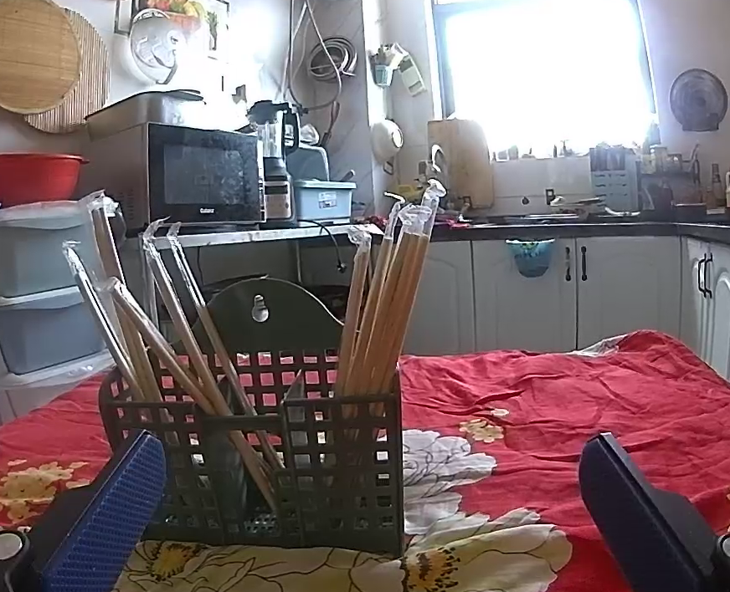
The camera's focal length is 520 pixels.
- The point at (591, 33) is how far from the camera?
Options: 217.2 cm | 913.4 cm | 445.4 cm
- 217.2 cm
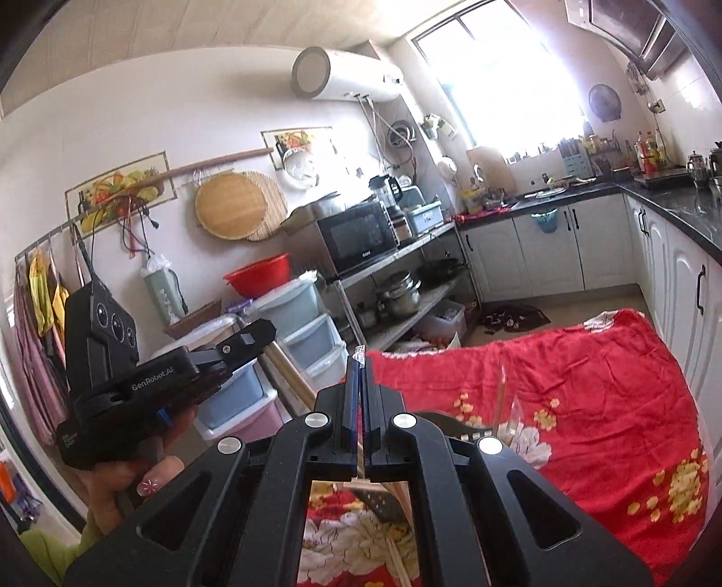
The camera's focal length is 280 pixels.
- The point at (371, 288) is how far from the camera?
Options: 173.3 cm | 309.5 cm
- 173.3 cm
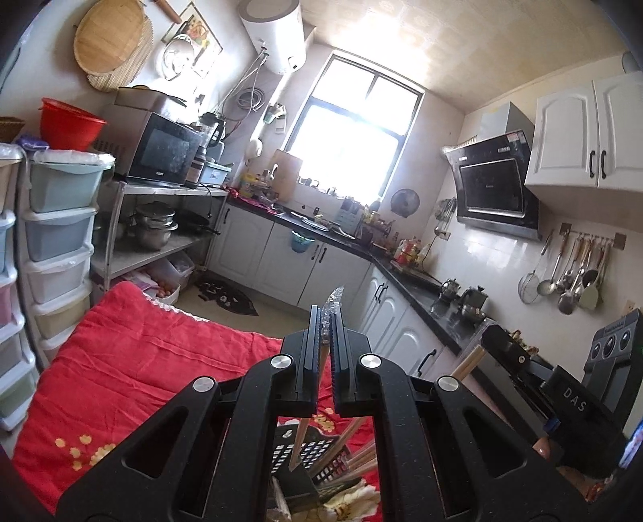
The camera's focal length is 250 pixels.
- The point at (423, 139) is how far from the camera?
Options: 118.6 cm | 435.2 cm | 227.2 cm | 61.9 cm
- 227.2 cm
